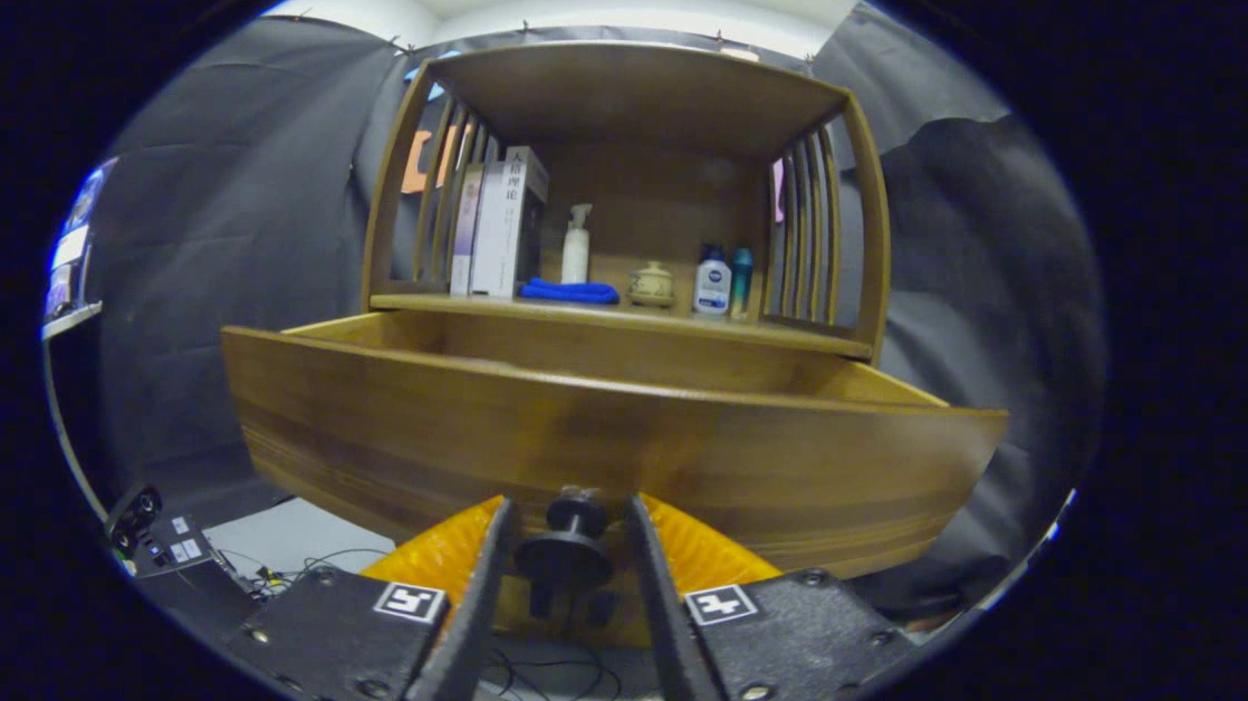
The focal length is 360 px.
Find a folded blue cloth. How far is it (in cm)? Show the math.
Pixel: (569, 290)
Edge pixels: (521, 289), (619, 296)
Span in pixels = √((619 − 521)² + (296 − 289)²) = 98 px
Actual span ≈ 14.3 cm
Distance from the camera = focal length × actual span ÷ span in pixels = 360 × 14.3 ÷ 98 = 52.5 cm
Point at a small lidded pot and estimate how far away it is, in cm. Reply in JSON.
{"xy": [651, 284], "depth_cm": 56.2}
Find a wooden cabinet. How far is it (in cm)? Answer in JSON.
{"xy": [636, 98], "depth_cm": 39.6}
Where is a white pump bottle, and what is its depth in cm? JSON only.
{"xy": [576, 245], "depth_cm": 59.5}
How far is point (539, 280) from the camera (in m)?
0.527
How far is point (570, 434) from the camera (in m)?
0.138
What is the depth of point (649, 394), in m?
0.130
